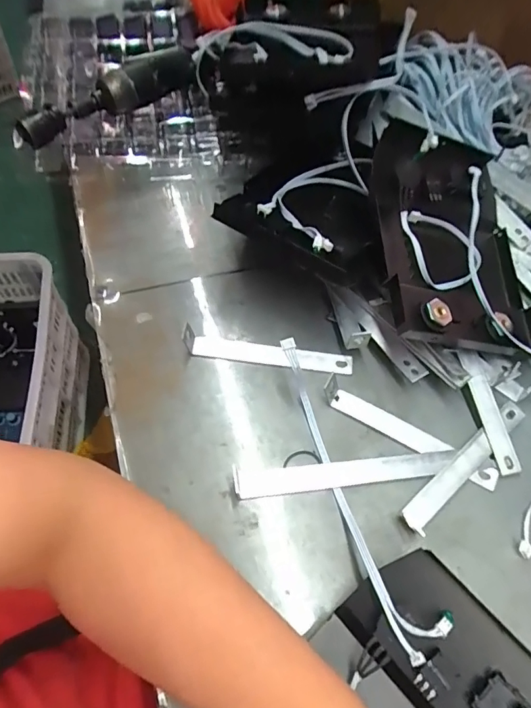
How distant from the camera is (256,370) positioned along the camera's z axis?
40.6cm

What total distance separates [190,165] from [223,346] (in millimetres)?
227

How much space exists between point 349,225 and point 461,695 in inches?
14.00

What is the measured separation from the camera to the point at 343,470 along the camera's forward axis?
356mm

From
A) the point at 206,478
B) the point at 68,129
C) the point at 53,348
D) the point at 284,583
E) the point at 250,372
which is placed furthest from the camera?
the point at 53,348

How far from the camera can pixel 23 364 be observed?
117.7cm

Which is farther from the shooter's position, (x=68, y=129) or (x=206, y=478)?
(x=68, y=129)

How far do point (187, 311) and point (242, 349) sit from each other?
6.5 centimetres

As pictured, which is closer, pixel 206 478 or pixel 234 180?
pixel 206 478

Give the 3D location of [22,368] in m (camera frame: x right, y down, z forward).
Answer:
(-0.609, 0.035, 1.169)

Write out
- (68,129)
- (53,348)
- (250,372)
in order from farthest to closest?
(53,348) → (68,129) → (250,372)

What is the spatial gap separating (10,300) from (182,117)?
841mm

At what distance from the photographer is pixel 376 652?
0.28 metres

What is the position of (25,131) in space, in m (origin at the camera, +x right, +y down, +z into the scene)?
(-0.262, -0.244, 0.510)

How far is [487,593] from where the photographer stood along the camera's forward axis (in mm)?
320

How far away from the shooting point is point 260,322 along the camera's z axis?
425mm

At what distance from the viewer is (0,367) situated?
1180 mm

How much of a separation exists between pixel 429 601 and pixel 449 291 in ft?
0.82

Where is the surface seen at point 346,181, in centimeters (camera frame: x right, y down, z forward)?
(8.2, -17.7, 47.7)

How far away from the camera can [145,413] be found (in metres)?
0.39

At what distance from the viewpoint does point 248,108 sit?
1.561 ft

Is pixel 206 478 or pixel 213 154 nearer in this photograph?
pixel 206 478

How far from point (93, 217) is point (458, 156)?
0.41 metres
